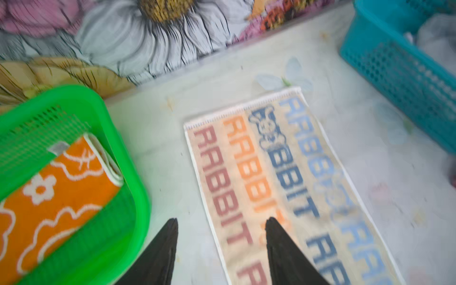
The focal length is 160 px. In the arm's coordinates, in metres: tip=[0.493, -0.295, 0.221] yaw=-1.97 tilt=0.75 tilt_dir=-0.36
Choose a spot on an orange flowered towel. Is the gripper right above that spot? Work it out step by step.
Orange flowered towel: pixel (46, 210)
Spot straight below the gripper: (224, 201)
Offset right in the picture ≈ -0.302 m
Offset up in the picture ≈ -0.011 m
Picture right, in the arm's axes = (cos(yaw), sin(yaw)) = (cos(-1.97), sin(-1.97)) = (-0.389, -0.921)
Picture up, in the arm's axes = (-sin(yaw), cos(yaw)) = (0.921, -0.389)
Move = offset right · picture right + offset up · picture up = -0.302 · (-0.389, -0.921) + (-0.011) · (0.921, -0.389) = (0.107, 0.282) m
New position = tip + move = (0.493, -0.295) + (0.107, 0.282) = (0.600, -0.013) m
Distance to move = √(0.107² + 0.282²) = 0.302 m
Lined up (within 0.02 m)? 0.302 ≥ 0.02, so no
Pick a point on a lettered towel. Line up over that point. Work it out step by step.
Lettered towel: pixel (269, 169)
Spot straight below the gripper: (224, 201)
Offset right in the picture ≈ 0.085 m
Offset up in the picture ≈ 0.052 m
Picture right, in the arm's axes = (cos(yaw), sin(yaw)) = (cos(-1.97), sin(-1.97)) = (-0.389, -0.921)
Picture up, in the arm's axes = (-sin(yaw), cos(yaw)) = (0.921, -0.389)
Move = offset right · picture right + offset up · picture up = 0.085 · (-0.389, -0.921) + 0.052 · (0.921, -0.389) = (0.015, -0.099) m
New position = tip + move = (0.493, -0.295) + (0.015, -0.099) = (0.508, -0.394) m
Distance to move = √(0.015² + (-0.099)²) = 0.100 m
Lined up before the move (within 0.02 m)? 0.100 ≥ 0.02, so no
